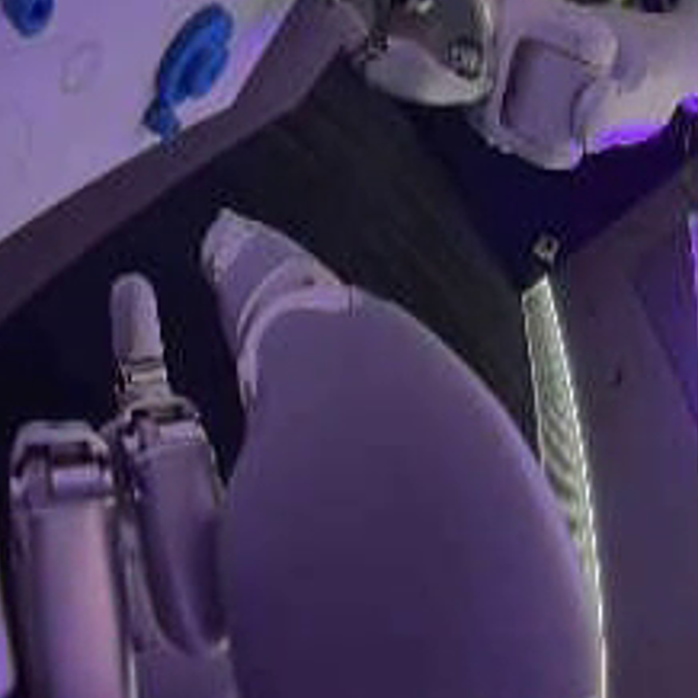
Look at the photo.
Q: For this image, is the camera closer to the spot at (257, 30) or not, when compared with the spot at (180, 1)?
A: no
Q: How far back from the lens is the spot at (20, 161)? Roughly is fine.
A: 16 centimeters
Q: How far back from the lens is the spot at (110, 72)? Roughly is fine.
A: 18 centimeters
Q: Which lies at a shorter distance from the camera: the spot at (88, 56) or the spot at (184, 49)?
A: the spot at (88, 56)
